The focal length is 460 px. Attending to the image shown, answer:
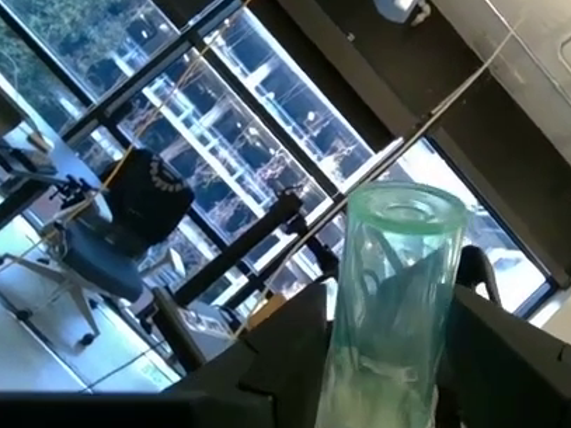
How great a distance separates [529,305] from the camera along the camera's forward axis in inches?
129.90

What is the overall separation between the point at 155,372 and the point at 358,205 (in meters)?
3.120

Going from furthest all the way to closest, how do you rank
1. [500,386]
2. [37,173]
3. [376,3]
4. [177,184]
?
[177,184] > [376,3] > [37,173] > [500,386]

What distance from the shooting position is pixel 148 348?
3.112 meters

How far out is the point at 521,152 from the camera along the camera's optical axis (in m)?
3.206

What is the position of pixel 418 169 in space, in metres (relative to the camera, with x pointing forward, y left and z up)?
(3.350, -1.010, 0.339)

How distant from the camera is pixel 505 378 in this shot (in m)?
0.065

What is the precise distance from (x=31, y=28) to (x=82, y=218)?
1.751m

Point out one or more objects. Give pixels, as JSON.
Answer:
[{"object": "clear pale-green bottle", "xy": [387, 319]}]

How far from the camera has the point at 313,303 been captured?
0.091m

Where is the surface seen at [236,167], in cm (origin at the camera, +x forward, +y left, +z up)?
(352.8, 35.9, 34.8)

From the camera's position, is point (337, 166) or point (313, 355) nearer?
point (313, 355)

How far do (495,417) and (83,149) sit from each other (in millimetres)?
3824

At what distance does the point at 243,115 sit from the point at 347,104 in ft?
2.595

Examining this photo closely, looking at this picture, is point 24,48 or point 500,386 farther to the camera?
point 24,48

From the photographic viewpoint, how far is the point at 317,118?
3.449 meters

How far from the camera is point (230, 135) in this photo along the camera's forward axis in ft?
11.591

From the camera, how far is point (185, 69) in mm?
3544
